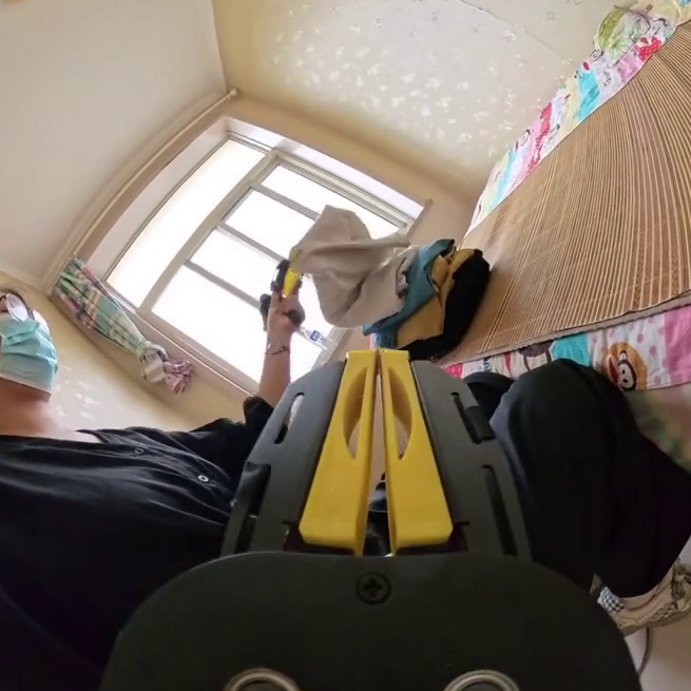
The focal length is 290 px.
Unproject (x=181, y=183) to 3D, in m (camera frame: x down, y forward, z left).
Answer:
(-1.478, 2.253, 1.512)

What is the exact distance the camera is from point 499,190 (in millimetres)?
1253

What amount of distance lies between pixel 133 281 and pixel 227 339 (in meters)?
1.056

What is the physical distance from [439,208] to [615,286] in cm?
207.9

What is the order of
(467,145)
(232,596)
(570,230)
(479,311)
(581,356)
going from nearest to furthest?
(232,596), (581,356), (570,230), (479,311), (467,145)

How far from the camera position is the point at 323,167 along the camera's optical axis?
226.7cm

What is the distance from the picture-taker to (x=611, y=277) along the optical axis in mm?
292

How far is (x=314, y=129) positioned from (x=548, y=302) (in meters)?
2.552

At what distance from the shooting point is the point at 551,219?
55.8 cm

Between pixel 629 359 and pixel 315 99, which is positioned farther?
pixel 315 99

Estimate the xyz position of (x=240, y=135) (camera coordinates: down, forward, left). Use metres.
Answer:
(-2.011, 2.349, 1.049)

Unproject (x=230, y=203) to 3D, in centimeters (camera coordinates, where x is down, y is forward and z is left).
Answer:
(-118.9, 222.8, 97.7)

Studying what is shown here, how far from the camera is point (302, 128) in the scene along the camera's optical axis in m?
2.146

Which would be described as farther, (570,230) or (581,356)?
(570,230)

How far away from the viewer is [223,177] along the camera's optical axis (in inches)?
90.75

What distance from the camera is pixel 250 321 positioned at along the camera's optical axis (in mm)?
2024

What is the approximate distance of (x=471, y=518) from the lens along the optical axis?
0.056 meters

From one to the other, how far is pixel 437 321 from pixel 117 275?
262.9 cm

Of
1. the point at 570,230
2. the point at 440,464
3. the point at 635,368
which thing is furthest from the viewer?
the point at 570,230

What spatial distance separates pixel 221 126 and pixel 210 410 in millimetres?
2524

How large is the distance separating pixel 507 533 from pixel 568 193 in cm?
79.7

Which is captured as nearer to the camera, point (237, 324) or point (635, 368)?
point (635, 368)

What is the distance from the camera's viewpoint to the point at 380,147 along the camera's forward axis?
2.101 metres
